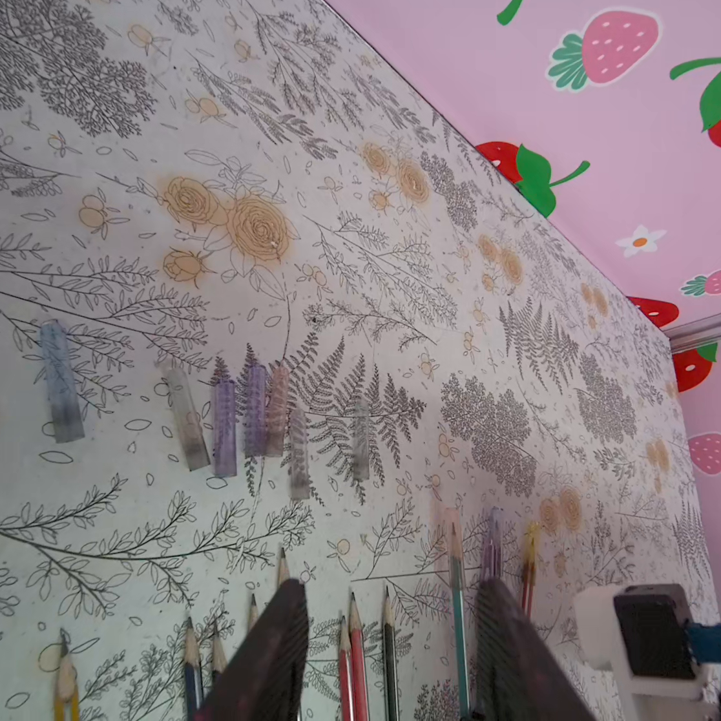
Q: How far should you strafe to line up with the red pencil at (x=355, y=617) (centimeters)?
A: Left: 2.4 cm.
Q: Determine the vertical component, in the gripper camera image, of the red pencil at (x=355, y=617)'s offset from the gripper's pointing line. Answer in centimeters.
A: Down: 14.6 cm.
